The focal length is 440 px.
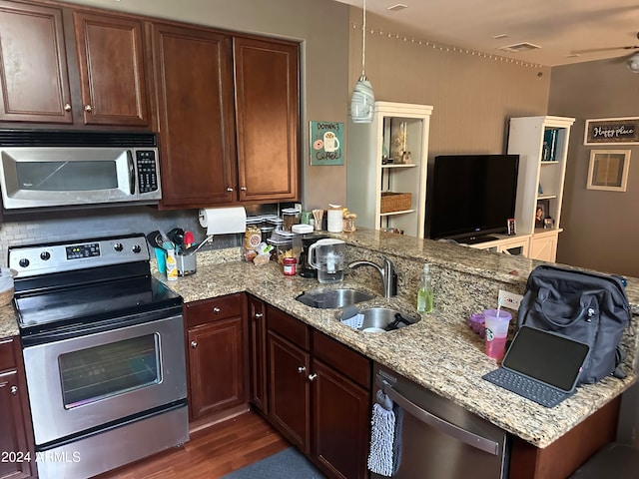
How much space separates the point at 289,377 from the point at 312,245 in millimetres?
770

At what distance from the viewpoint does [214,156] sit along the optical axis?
256cm

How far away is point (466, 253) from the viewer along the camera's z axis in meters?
2.19

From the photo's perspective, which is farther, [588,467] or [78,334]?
[78,334]

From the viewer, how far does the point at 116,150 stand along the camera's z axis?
85.1 inches

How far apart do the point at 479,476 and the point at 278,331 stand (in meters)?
1.20

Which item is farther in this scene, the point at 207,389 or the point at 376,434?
the point at 207,389

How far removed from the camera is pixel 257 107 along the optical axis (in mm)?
2672

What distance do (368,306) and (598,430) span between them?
1064mm

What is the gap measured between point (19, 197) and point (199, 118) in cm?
98

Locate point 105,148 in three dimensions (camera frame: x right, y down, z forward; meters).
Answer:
(-1.05, -0.45, 2.13)

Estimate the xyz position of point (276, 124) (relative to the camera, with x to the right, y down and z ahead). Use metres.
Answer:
(-0.28, -0.74, 2.77)

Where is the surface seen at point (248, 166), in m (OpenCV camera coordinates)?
(-0.44, -0.45, 2.70)

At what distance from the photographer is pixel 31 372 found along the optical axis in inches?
74.1

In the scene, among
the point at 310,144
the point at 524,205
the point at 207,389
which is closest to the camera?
the point at 207,389

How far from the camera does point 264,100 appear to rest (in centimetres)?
269

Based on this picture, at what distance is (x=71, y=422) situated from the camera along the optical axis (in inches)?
78.9

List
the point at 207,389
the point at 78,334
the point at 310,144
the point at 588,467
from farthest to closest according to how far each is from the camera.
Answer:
the point at 310,144 → the point at 207,389 → the point at 78,334 → the point at 588,467

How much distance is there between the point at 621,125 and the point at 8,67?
206 inches

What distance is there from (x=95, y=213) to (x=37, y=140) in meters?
0.60

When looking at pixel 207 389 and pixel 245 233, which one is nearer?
pixel 207 389

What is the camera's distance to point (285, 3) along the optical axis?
2.66 m

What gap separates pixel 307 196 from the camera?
9.78 ft
